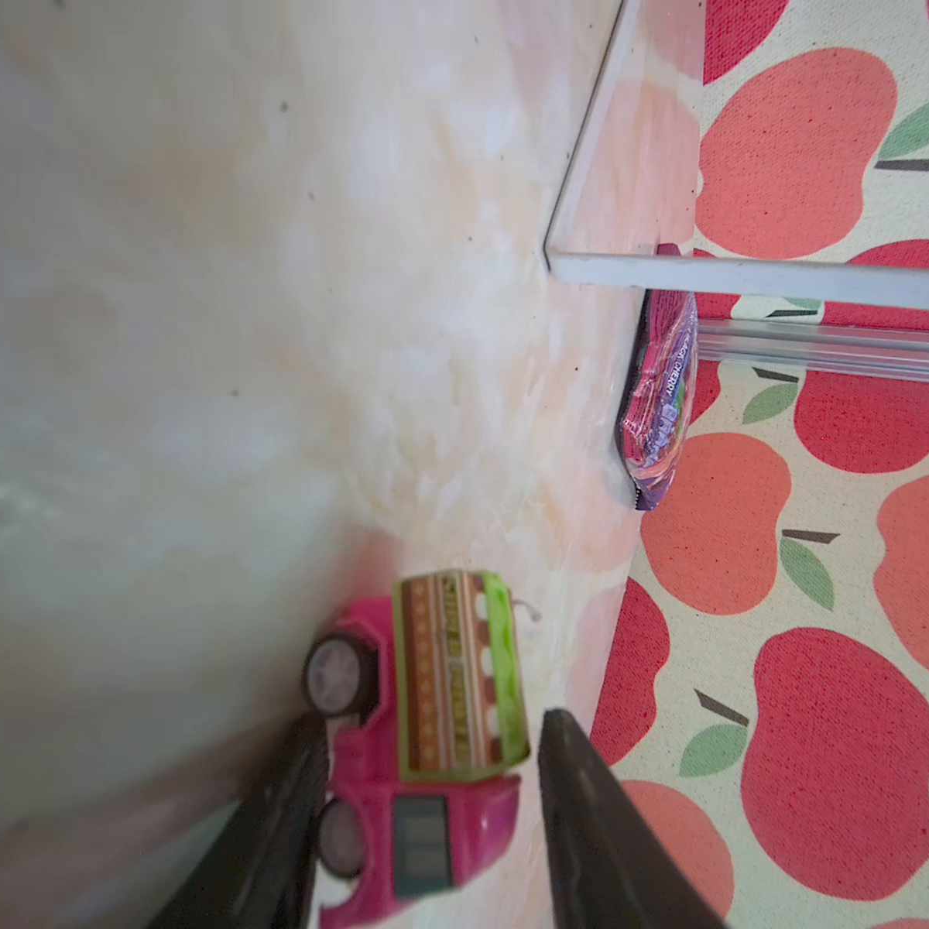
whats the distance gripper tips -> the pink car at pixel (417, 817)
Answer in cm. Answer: 1.8
